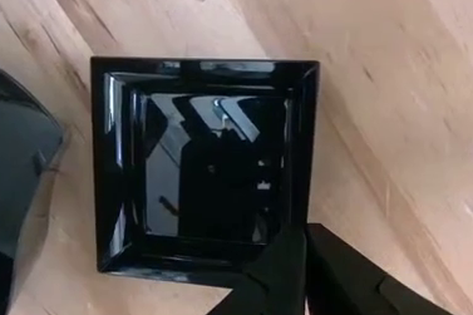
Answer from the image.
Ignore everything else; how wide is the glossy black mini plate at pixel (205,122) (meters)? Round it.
0.07 meters.

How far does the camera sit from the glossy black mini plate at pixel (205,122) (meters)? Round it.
0.12 meters.

